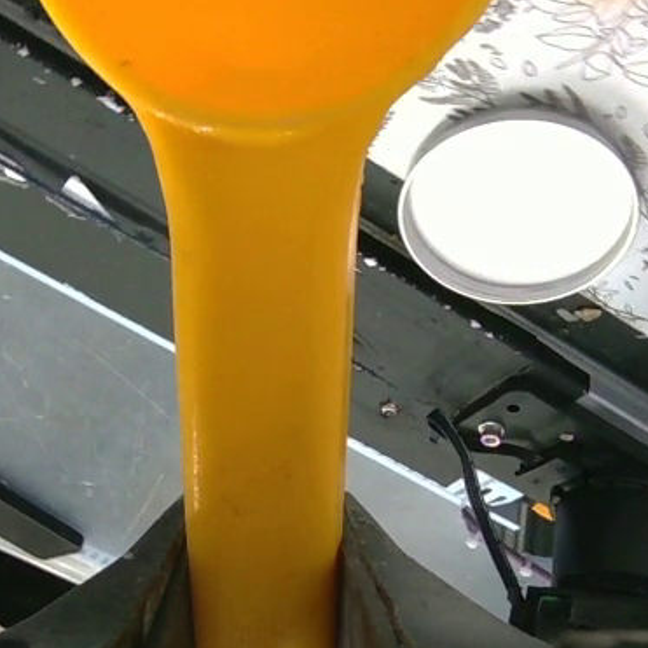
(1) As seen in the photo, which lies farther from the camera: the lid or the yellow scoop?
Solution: The lid.
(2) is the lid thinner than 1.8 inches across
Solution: No.
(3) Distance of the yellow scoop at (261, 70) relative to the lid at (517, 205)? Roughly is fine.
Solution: 9 inches.
